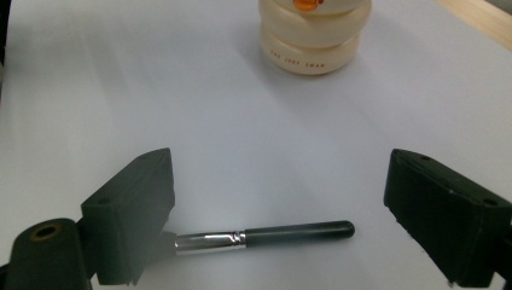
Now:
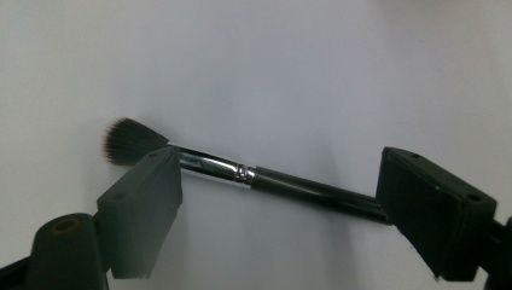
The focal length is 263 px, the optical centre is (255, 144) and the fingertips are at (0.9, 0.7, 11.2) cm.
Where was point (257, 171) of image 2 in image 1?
[247, 232]
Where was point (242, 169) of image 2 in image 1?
[235, 235]
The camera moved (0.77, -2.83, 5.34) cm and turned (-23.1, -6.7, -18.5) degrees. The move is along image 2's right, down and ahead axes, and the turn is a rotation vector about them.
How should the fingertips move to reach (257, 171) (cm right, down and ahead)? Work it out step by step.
Same point in image 1: (247, 232)
Lens distortion: small
Corrected for the turn = (247, 232) rotated by (23.1, 6.7, 18.5) degrees = (268, 123)
Shift in y = 123 - 171 = -48 px
Pixels from centre = 123 - 144 = -21 px
Depth = (focal length * move down - pixels from centre * move ahead) / shift = (263 * (-2.83) - (-21) * 5.34) / (-48) = (-744.29 - (-112.14)) / (-48) = -632.15 / (-48) = 13.2 cm
Right of the camera = (x - centre x) * depth / focal length = (257 - 255) * 13.2 / 263 = 0.1 cm
Down from the camera = (y - centre y) * depth / focal length = (171 - 144) * 13.2 / 263 = 1.4 cm
Offset = (right, down, depth) - fingertips = (0.1, 1.4, 13.2) - (0.9, 0.7, 11.2) = (-0.8, 0.7, 2.0) cm
If I closed now, would that point be between the fingertips? no
